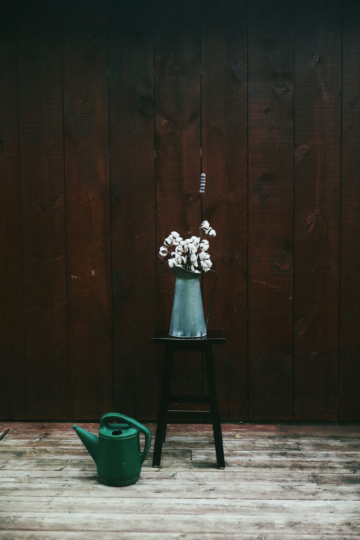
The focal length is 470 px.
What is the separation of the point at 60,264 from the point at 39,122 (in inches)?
28.5

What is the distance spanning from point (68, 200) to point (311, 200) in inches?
48.6

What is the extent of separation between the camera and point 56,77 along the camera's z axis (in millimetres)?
2371

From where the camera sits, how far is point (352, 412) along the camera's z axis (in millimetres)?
2432

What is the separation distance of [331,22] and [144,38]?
36.2 inches

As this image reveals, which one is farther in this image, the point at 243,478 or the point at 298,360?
the point at 298,360

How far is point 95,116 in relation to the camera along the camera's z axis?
237 cm

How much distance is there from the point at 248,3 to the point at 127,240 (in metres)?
1.31

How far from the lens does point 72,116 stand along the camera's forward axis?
7.81 feet

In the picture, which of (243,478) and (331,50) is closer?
(243,478)

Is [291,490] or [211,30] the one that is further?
[211,30]

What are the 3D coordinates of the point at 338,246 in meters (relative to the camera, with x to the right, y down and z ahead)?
(0.80, -0.12, 2.39)

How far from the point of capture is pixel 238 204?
7.80ft

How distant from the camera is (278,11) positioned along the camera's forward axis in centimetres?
231

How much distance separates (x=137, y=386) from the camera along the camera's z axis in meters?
2.45

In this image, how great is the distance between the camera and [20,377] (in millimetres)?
2477

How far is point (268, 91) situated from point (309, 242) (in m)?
0.78

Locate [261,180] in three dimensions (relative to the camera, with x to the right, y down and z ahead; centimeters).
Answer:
(41, -45, 237)

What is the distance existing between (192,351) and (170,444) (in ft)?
1.51

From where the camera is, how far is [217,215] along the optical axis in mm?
2381

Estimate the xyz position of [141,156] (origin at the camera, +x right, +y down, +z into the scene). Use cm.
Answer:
(-19, -57, 237)
